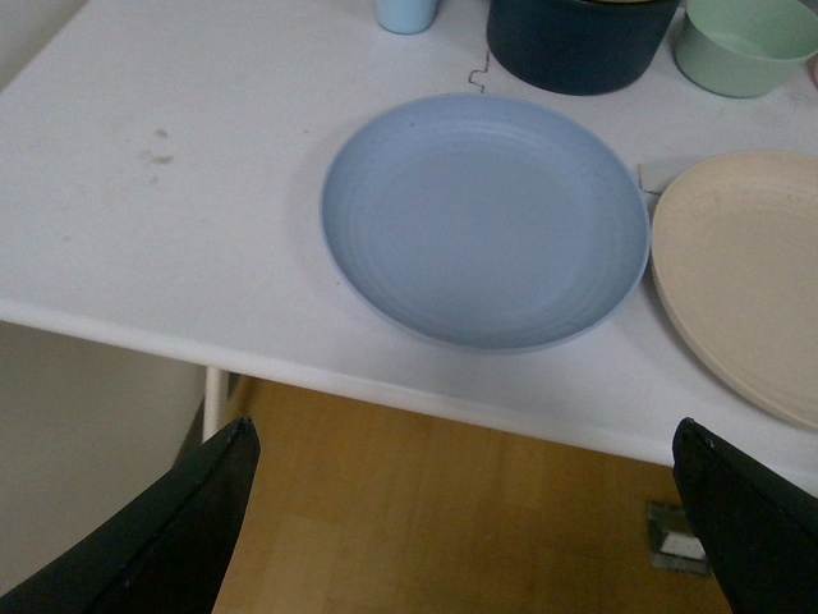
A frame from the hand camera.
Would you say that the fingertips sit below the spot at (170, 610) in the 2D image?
No.
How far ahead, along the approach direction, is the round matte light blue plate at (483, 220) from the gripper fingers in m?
Roughly 0.281 meters.
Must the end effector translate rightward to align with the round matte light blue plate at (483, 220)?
Yes.
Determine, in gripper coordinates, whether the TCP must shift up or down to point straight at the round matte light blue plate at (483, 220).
You'd move down.
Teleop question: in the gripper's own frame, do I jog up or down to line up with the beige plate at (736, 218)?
It's down.
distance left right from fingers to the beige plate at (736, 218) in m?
It's 0.233 meters to the right.
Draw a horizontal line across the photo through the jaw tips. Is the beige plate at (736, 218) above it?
Yes.
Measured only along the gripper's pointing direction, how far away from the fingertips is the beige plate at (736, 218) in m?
0.281 meters more.
